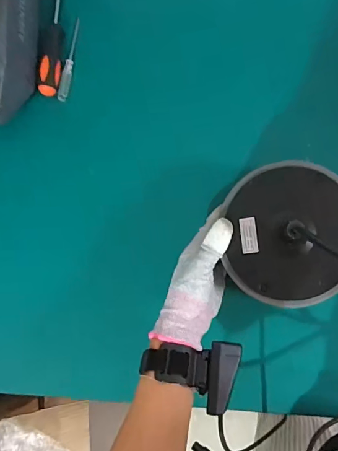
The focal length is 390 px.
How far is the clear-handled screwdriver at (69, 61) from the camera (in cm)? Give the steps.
Edges: (78, 19), (61, 102)
Physical size parallel to the image plane ≈ 11.3 cm
Apparent size = √((78 - 61)² + (102 - 19)²) = 85 px
Distance from the camera = focal length · physical size / apparent size = 390 · 11.3 / 85 = 51.8 cm
